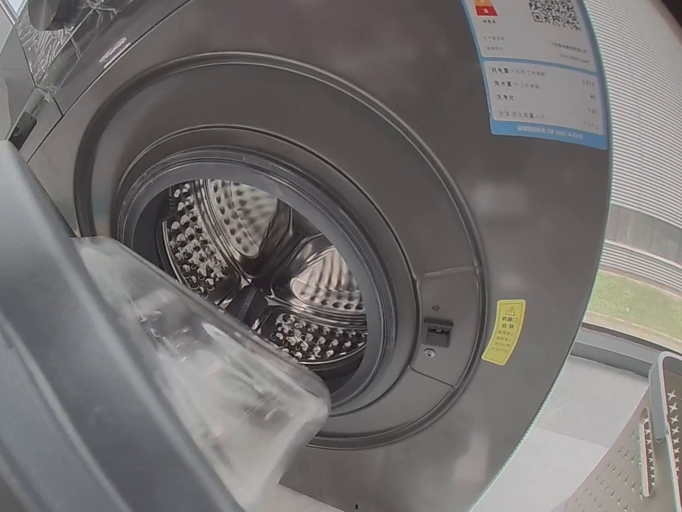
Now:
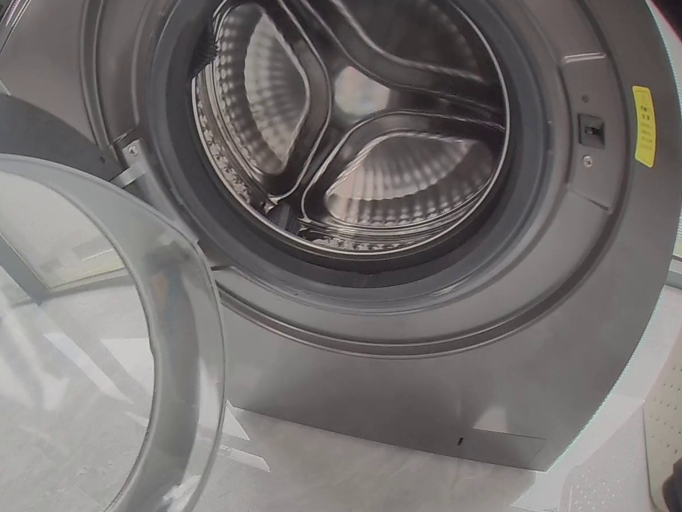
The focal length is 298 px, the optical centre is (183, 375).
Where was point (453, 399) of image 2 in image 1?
[342, 477]
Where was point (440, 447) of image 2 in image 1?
[345, 506]
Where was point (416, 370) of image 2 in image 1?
[310, 452]
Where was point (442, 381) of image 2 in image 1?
[330, 463]
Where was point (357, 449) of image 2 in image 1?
[285, 493]
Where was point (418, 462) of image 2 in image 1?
out of view
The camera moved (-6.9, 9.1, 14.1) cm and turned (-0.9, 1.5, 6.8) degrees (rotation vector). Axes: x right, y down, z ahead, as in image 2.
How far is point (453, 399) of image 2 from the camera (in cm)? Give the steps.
Match in image 1: (342, 477)
Lens distortion: too large to triangulate
Depth by eye: about 27.3 cm
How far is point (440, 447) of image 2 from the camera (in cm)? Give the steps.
Match in image 1: (345, 506)
Lens distortion: too large to triangulate
Depth by eye: about 35.1 cm
